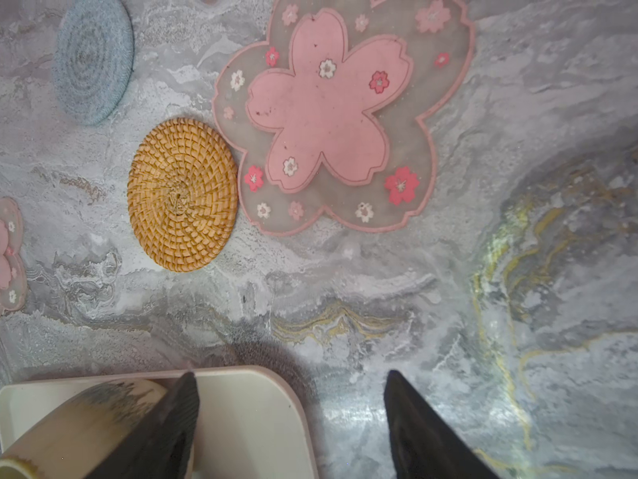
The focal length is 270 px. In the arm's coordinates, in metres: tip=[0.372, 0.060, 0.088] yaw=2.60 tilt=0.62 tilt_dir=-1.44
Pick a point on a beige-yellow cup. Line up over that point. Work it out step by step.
Beige-yellow cup: pixel (81, 423)
Spot straight below the gripper: (335, 322)
Offset right in the image ≈ -0.130 m
Offset up in the image ≈ -0.050 m
Image right, in the arm's axes = (cos(yaw), sin(yaw)) = (cos(2.60), sin(2.60)) = (-0.857, 0.516)
Image up, in the arm's axes = (-sin(yaw), cos(yaw)) = (-0.516, -0.857)
Move = offset right × image right + offset up × image up = -0.130 × (-0.857, 0.516) + (-0.050) × (-0.516, -0.857) = (0.137, -0.024) m
Goal = tip + move = (0.372, 0.060) + (0.137, -0.024) = (0.509, 0.036) m
Length of the move = √(0.137² + (-0.024)²) = 0.139 m
Lined up to begin with (within 0.02 m)? 0.139 ≥ 0.02, so no
